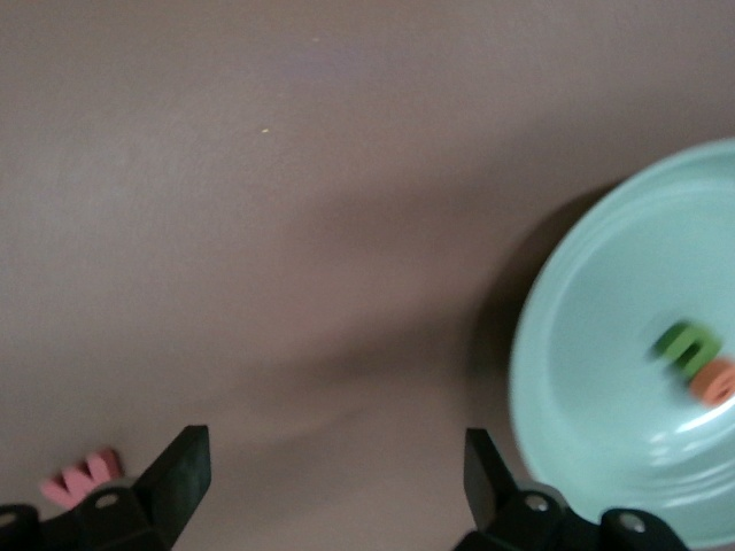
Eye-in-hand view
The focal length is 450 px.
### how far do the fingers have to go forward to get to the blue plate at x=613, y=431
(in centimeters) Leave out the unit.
6.3

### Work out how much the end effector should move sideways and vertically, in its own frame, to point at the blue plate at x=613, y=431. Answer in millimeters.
right: 139, then down: 29

